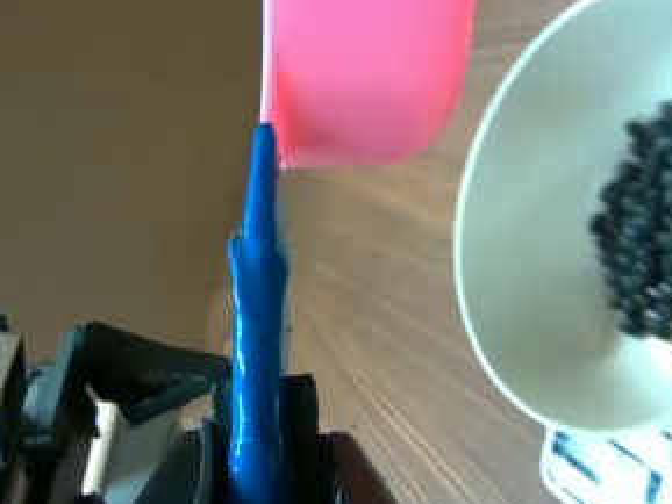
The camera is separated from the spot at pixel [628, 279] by 13 in.
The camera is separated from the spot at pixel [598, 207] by 14 in.
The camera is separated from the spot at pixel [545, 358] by 13 in.
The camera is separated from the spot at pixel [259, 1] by 38 in.
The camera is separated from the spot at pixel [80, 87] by 36 in.
